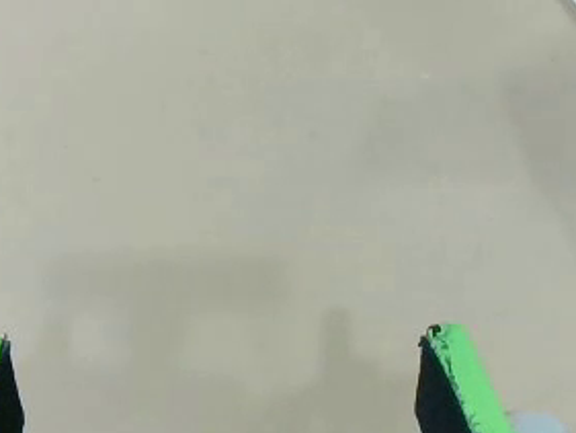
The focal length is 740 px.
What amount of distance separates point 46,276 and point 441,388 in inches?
6.61

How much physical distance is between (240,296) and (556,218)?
11.4cm

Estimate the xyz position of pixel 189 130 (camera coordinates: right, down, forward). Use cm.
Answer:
(-3.4, -3.0, 25.4)

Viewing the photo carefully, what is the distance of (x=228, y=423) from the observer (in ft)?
0.82

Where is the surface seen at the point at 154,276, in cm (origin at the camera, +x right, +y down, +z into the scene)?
(-4.6, 2.1, 25.3)

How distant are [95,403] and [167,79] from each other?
0.12 meters

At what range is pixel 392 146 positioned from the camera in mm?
253

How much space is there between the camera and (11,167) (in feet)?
0.84

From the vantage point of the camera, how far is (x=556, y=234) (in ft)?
0.82

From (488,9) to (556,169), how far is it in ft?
0.20

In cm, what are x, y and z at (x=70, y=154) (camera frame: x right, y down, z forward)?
(-7.7, -2.1, 25.5)

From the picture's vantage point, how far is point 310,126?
0.832ft

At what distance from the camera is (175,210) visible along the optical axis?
0.25 m

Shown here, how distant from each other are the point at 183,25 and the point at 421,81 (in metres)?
0.09

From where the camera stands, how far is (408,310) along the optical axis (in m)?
0.25

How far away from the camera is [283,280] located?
252 mm

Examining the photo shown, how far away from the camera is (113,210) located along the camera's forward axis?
0.834ft

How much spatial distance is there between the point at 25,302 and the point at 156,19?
0.369 feet
